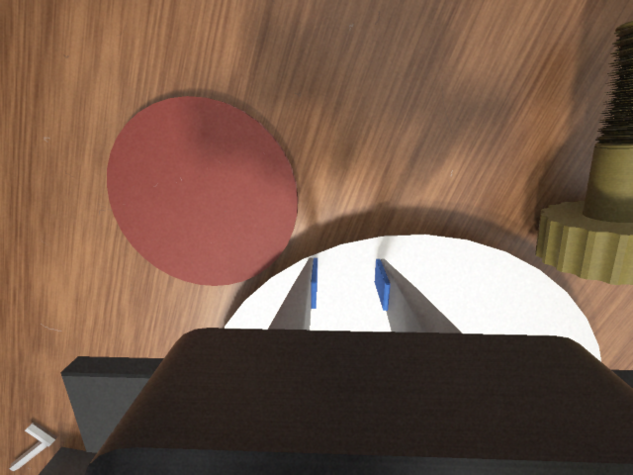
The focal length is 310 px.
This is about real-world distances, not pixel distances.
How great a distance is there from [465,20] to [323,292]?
13.0cm

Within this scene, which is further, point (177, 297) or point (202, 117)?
point (177, 297)

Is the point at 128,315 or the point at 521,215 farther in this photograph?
the point at 128,315

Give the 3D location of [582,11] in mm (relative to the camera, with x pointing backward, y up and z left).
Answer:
(-122, 88, -103)

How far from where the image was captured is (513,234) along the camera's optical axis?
0.153 meters

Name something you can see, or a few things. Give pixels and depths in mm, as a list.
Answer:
- bolt (608, 194): 116 mm
- hex key (37, 448): 210 mm
- coaster (202, 190): 147 mm

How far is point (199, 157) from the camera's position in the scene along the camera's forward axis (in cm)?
14.2

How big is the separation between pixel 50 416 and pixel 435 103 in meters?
0.297

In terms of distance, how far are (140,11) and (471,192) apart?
16.2cm

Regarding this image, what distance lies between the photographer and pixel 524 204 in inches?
5.82

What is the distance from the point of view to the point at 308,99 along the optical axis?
13.6 cm

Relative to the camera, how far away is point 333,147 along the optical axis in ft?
0.467

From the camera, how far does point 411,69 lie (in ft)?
0.429

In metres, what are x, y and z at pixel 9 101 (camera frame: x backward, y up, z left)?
(-0.141, 0.062, 0.139)

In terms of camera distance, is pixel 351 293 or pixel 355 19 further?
pixel 351 293

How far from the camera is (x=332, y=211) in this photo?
153 mm

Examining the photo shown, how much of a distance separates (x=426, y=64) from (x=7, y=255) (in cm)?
23.1

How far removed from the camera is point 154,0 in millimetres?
126
